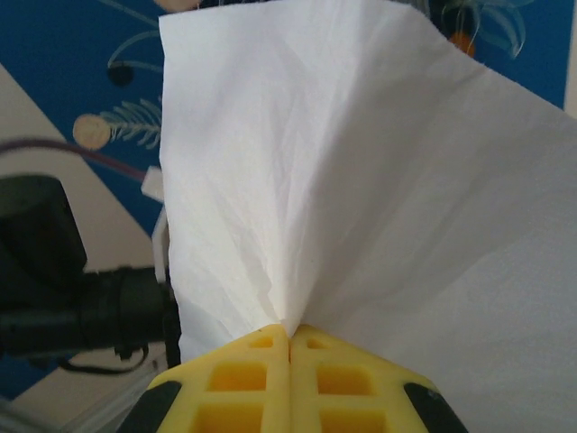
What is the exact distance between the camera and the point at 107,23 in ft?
1.567

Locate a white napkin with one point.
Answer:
(361, 180)

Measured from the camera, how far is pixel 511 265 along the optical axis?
204 millimetres

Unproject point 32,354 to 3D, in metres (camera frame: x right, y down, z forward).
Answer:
(-0.169, 0.092, 0.233)

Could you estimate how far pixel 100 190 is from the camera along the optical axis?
544 millimetres

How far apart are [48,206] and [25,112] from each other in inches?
14.55

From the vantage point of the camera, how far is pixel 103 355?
65.9cm

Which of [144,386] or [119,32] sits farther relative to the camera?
[144,386]

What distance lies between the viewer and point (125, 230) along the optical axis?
0.584m

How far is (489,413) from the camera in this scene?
0.651 feet

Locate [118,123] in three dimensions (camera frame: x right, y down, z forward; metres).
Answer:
(-0.251, -0.140, 0.526)

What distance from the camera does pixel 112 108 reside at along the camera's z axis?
1.691 feet

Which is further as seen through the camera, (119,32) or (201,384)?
(119,32)

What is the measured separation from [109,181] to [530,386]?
0.560 m

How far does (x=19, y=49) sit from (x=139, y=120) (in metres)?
0.161

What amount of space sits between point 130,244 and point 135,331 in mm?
394

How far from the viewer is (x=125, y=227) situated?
1.911 feet

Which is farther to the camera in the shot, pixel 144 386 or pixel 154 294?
pixel 144 386
